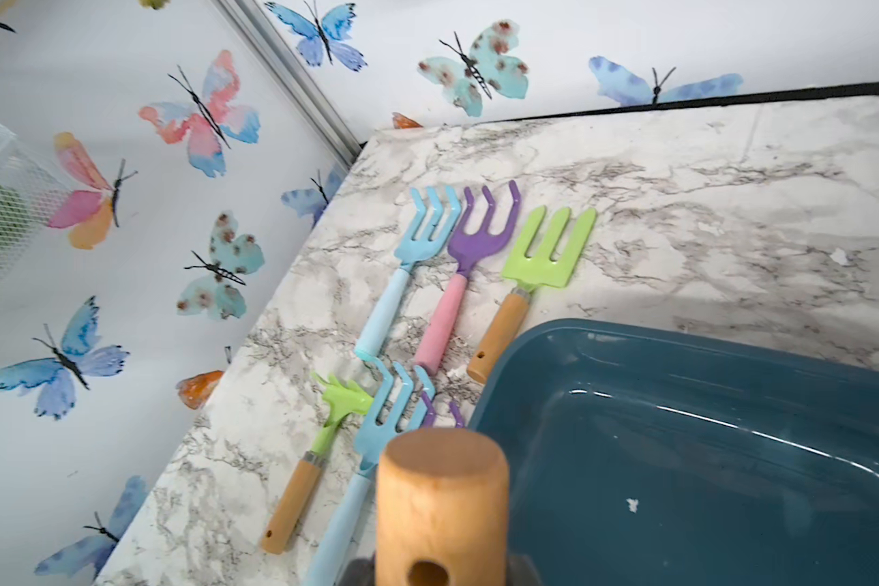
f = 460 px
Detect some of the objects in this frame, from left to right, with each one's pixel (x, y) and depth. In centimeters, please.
1. light blue garden fork: [420, 243]; 52.8 cm
2. purple garden fork: [467, 249]; 48.7 cm
3. green garden fork: [528, 273]; 43.5 cm

